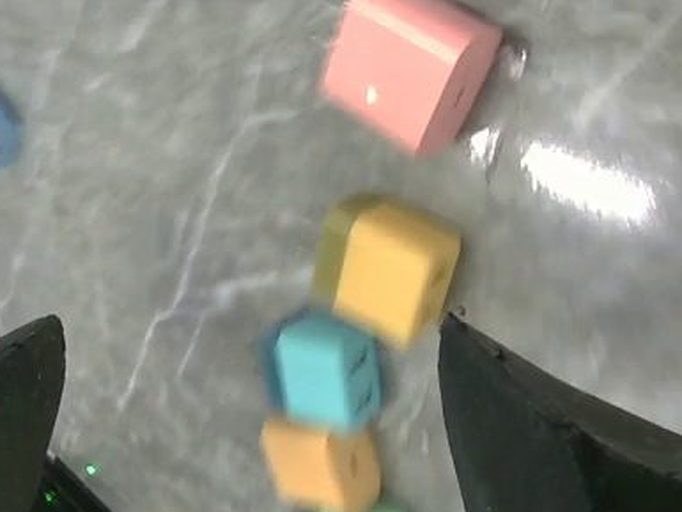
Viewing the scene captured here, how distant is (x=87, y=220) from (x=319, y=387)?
200 mm

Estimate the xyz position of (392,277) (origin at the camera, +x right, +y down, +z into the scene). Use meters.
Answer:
(0.017, 0.007, 0.244)

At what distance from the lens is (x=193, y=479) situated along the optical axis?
16.85 inches

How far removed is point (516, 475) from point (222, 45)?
0.776 feet

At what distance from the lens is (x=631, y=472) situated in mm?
73

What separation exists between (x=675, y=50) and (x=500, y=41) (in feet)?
0.163

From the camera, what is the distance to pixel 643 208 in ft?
0.696

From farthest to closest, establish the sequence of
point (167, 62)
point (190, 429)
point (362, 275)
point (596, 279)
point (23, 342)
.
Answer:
point (190, 429), point (167, 62), point (362, 275), point (596, 279), point (23, 342)

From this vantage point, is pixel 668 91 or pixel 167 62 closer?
pixel 668 91

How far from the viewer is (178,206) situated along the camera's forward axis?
1.136ft

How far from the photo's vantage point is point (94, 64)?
350 millimetres

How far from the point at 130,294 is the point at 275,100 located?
17.6cm

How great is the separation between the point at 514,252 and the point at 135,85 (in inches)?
8.00

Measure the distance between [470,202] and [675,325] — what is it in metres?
0.073

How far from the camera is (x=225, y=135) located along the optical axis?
1.014 feet

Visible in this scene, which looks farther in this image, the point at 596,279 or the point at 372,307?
the point at 372,307

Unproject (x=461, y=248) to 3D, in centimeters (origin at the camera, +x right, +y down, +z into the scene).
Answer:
(4.3, -0.3, 25.4)

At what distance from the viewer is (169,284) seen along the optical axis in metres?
0.375

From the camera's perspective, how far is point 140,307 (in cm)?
40.0

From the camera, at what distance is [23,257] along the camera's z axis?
0.474 meters

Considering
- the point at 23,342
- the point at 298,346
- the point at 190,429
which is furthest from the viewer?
the point at 190,429

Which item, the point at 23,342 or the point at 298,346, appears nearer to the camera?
the point at 23,342

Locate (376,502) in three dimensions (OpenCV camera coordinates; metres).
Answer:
(0.016, 0.112, 0.320)
